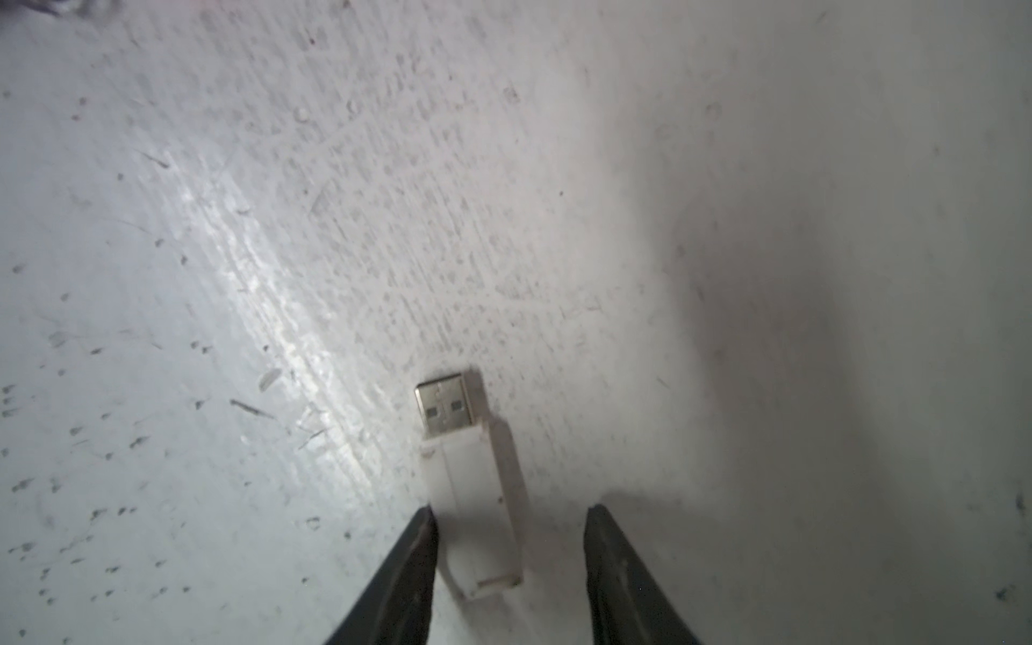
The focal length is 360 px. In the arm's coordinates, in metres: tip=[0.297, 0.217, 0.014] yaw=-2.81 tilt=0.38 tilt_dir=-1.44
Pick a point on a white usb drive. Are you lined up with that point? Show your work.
White usb drive: at (474, 503)
Spot straight below the gripper: (514, 526)
Offset right in the image ~ -0.010 m
Offset up in the image ~ 0.007 m
Image right, in the arm's axes = (cos(yaw), sin(yaw)) = (cos(-2.81), sin(-2.81)) = (-0.946, -0.326)
Image up, in the arm's axes = (-sin(yaw), cos(yaw)) = (0.326, -0.946)
Move = offset right * image right + offset up * image up = -0.010 * (-0.946, -0.326) + 0.007 * (0.326, -0.946) = (0.012, -0.003) m
Goal = tip + move = (0.297, 0.217) + (0.012, -0.003) = (0.309, 0.214) m
Distance to move = sqrt(0.012**2 + (-0.003)**2) = 0.012 m
Lined up (within 0.02 m)? 0.012 < 0.02, so yes
